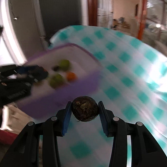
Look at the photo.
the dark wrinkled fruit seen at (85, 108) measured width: 3.6 centimeters
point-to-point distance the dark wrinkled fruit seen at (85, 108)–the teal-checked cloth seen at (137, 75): 39.4 centimeters
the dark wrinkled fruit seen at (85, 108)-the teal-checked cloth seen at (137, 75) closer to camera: the dark wrinkled fruit
